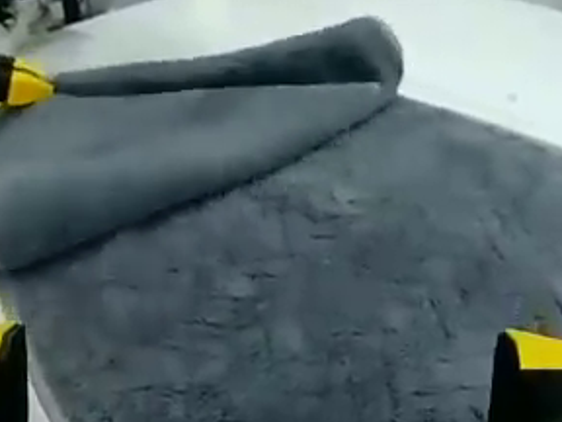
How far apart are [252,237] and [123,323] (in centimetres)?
8.1

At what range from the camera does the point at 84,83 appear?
13.39 inches

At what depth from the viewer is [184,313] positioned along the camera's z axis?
7.15 inches

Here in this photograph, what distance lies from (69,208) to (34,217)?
0.79 inches

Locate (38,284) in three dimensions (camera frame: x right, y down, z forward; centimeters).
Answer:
(-12.7, 4.3, 19.1)

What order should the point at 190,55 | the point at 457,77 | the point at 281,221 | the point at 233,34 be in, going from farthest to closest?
the point at 233,34
the point at 190,55
the point at 457,77
the point at 281,221

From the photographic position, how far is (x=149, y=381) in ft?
0.506

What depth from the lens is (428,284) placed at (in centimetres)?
19.0

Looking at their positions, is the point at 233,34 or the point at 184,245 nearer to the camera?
the point at 184,245

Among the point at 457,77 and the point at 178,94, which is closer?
the point at 178,94

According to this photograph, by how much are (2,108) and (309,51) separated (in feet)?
1.010

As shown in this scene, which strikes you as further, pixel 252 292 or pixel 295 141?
pixel 295 141

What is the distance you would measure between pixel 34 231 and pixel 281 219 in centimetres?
13.5

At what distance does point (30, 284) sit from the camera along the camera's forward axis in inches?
7.49

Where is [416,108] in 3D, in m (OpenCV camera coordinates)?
(0.115, -0.082, 0.326)

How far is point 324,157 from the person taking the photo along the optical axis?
0.273 meters

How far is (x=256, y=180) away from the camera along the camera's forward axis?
0.257 meters

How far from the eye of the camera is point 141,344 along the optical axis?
0.168 metres

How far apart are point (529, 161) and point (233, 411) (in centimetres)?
25.2

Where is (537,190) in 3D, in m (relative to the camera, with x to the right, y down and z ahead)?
(0.169, -0.007, 0.234)

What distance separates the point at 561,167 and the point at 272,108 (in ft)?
0.730

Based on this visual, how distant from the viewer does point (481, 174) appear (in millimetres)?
252

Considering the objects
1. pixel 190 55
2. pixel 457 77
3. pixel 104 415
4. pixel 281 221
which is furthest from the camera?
pixel 190 55
